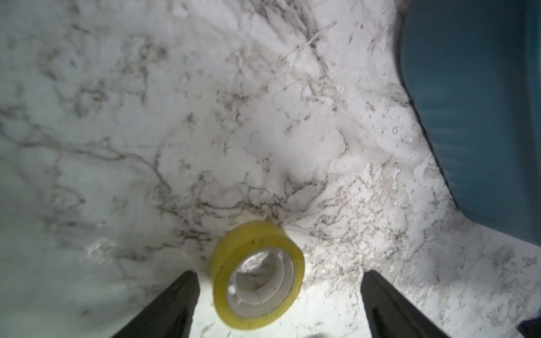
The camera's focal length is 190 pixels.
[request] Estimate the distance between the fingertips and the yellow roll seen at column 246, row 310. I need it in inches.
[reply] 0.8 in.
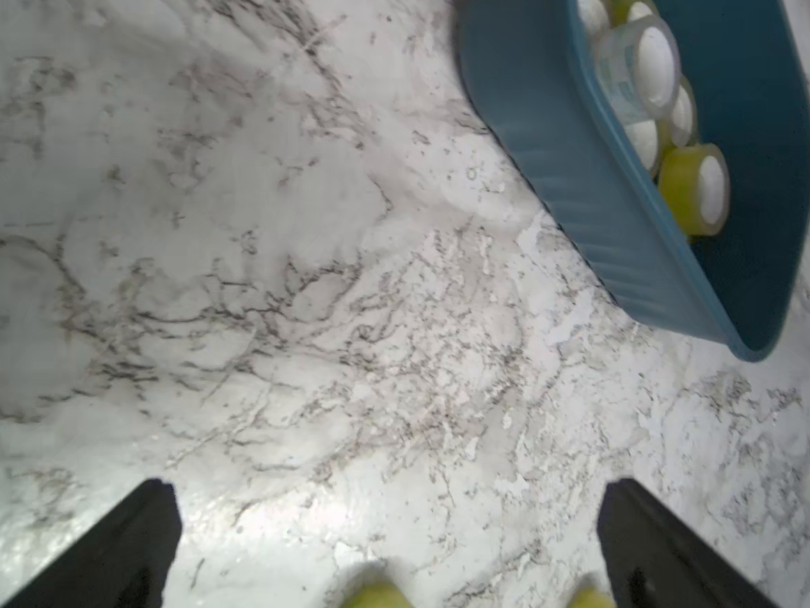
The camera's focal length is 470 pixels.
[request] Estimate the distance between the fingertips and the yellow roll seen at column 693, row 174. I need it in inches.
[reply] 9.6 in.
